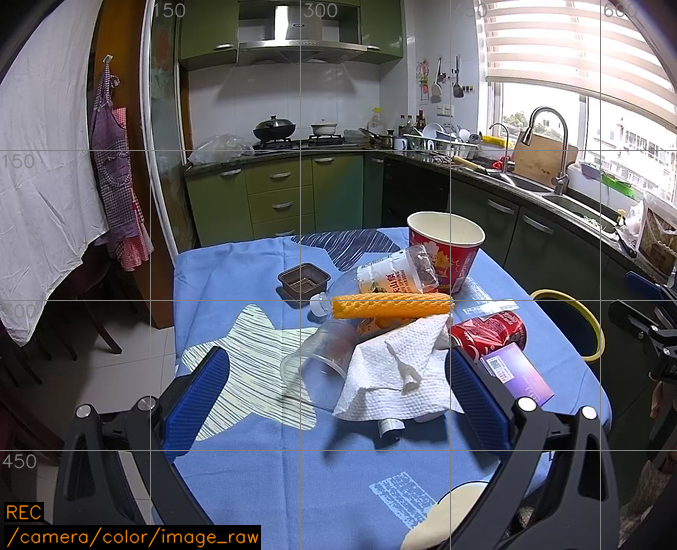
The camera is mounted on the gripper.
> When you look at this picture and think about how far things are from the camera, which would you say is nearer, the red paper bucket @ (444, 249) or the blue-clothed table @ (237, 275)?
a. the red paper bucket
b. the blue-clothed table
a
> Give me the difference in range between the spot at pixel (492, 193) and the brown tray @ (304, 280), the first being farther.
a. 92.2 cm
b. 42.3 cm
b
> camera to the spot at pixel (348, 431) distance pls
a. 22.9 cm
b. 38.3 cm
a
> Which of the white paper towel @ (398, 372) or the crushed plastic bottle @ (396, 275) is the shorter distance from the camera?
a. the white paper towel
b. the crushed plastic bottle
a
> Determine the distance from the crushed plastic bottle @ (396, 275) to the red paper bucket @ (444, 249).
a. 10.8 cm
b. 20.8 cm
a
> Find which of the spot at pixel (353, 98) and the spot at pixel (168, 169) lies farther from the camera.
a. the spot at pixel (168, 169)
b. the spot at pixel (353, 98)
b
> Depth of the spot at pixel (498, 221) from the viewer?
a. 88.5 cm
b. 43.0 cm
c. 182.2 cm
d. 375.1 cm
a
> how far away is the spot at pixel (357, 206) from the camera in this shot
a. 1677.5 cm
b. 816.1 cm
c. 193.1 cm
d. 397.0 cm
c
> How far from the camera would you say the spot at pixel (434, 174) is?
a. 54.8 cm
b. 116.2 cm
b
